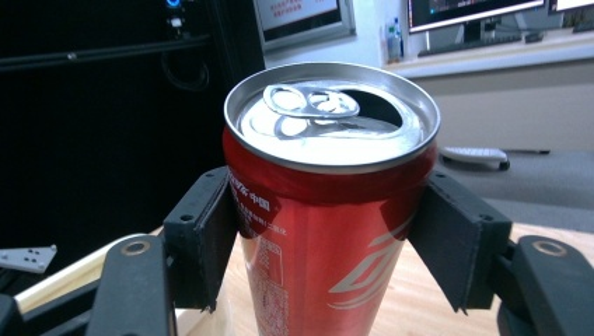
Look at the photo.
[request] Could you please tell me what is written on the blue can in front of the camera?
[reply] The can in front of the camera is actually red rather than blue, and it has some white Chinese characters on it.
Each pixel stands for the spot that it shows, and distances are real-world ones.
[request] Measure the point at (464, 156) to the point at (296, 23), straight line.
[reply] 1.26 m
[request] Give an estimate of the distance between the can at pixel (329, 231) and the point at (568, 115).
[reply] 1.52 m
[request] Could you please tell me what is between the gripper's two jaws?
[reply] A drink can.
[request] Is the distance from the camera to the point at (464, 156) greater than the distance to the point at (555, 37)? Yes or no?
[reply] yes
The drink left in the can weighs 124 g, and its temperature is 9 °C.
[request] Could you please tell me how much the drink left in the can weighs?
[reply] The drink left in the can weighs 124 g.
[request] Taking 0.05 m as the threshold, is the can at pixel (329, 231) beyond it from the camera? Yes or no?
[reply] yes
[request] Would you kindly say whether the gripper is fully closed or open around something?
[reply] Open around an object.
